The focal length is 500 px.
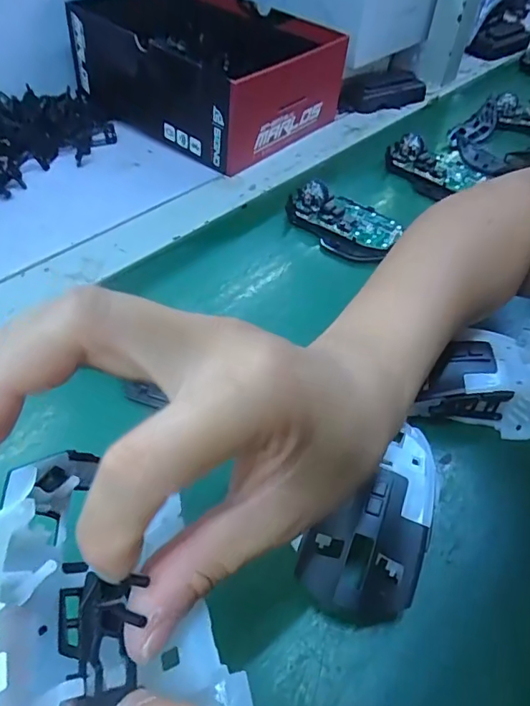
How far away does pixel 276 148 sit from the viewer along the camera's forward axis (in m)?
0.536

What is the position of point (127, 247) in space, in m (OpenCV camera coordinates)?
(-0.116, -0.089, 0.423)

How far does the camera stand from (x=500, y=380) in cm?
28.9

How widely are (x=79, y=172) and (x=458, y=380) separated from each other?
41.7 centimetres

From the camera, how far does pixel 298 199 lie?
45.9 centimetres

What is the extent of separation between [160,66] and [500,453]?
18.19 inches

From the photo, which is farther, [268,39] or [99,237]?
[268,39]

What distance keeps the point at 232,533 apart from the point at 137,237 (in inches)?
13.31

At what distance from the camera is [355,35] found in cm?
65.6

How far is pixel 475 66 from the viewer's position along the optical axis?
0.716m

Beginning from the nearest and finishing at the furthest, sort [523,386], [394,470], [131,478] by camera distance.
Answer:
1. [131,478]
2. [394,470]
3. [523,386]

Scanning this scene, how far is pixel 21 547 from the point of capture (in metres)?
0.146

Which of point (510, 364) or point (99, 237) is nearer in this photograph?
point (510, 364)

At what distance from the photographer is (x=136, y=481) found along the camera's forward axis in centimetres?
11.3

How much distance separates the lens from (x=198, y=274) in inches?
16.69

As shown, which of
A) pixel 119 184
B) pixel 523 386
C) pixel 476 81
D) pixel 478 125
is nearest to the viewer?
pixel 523 386

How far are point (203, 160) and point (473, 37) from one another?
47.1 cm

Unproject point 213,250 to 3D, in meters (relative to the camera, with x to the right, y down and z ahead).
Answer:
(-0.044, -0.089, 0.436)

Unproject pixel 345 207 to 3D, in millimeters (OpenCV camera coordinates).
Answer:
(72, -130, 452)

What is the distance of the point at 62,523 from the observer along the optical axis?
0.158 metres

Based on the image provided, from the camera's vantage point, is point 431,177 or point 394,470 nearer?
point 394,470

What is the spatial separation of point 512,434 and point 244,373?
0.235 metres

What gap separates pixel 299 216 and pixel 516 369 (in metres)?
0.231
